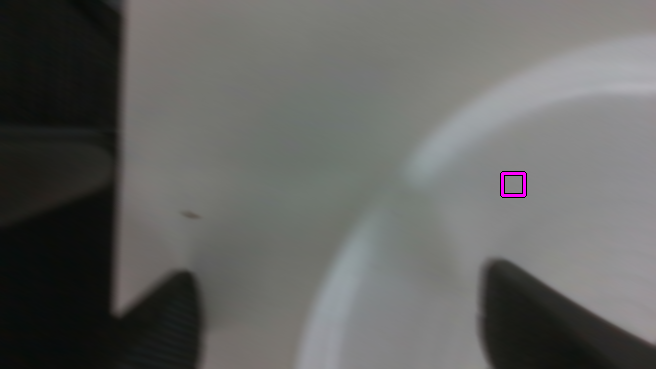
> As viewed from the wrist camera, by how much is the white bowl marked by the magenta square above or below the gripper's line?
up by 0.8 in
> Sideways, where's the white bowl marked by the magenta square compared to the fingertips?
right by 1.9 in
